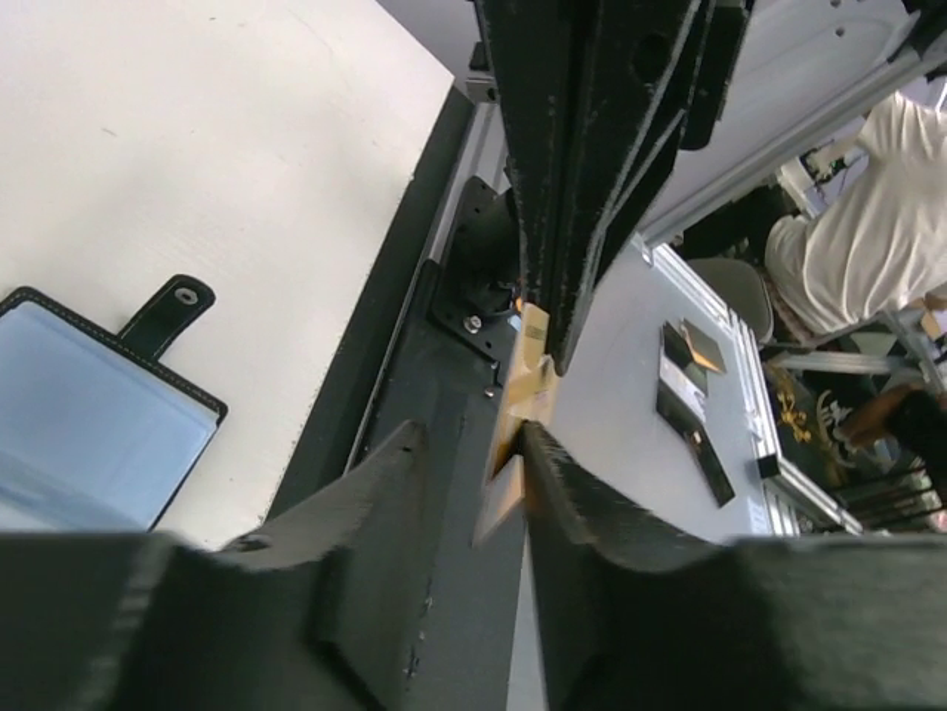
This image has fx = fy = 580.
Operator: Do you need to move left to be aligned with the card holder at (107, 430)? Yes or no?
Robot: Yes
Operator: How far must you still advance to be level with the card holder at (107, 430), in mm? A rough figure will do. Digits only.
Robot: 50
